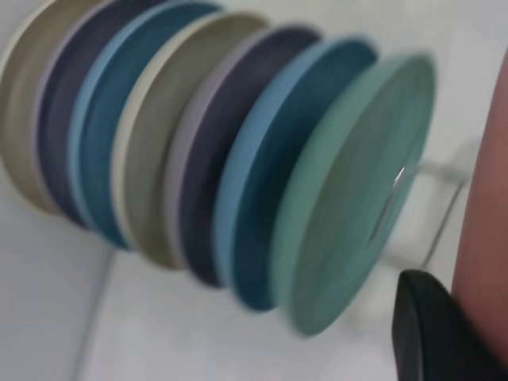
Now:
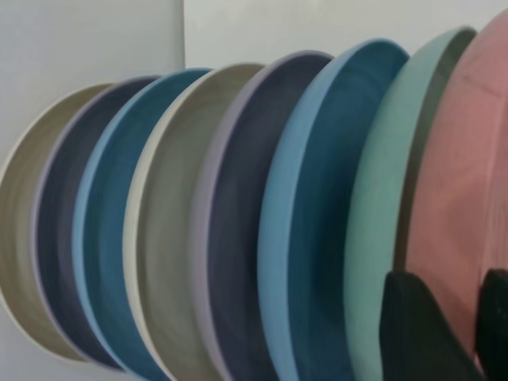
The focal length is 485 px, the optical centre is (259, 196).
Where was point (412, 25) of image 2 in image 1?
[391, 27]
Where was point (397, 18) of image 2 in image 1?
[381, 18]
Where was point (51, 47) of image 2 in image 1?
out of view
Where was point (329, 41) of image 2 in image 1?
[322, 17]
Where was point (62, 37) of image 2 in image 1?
out of view
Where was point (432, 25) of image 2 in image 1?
[405, 33]
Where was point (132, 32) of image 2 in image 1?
out of view
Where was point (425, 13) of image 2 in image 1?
[404, 22]
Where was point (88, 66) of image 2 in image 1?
out of view
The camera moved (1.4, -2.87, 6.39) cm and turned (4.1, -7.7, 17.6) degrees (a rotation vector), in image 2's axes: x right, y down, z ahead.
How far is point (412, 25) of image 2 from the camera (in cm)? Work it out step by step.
Match in image 1: (391, 27)
Lens distortion: small
Without the rotation = (391, 27) rotated by (-4.1, 7.7, -17.6) degrees = (405, 17)
Shift in y = 17 − 25 = -8 px, too small to triangulate
Depth ≈ 35.9 cm
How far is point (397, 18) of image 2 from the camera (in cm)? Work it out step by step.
Match in image 1: (381, 18)
Lens distortion: small
Without the rotation = (381, 18) rotated by (-4.1, 7.7, -17.6) degrees = (392, 12)
Shift in y = 12 − 18 = -6 px, too small to triangulate
Depth ≈ 36.4 cm
